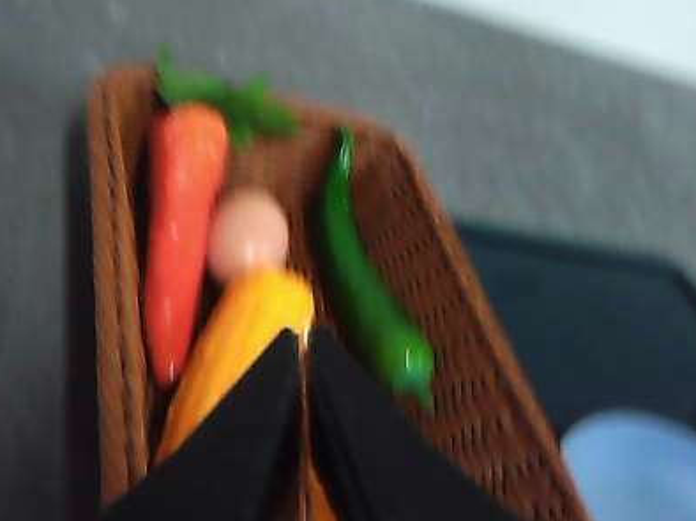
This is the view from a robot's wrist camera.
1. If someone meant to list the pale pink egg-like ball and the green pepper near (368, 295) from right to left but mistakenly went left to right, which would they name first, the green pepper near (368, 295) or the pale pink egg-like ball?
The pale pink egg-like ball
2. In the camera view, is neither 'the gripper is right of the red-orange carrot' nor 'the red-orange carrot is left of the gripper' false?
Yes
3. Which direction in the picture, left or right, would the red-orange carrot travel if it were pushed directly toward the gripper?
Right
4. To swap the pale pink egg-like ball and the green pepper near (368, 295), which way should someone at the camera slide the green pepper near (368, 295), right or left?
Left
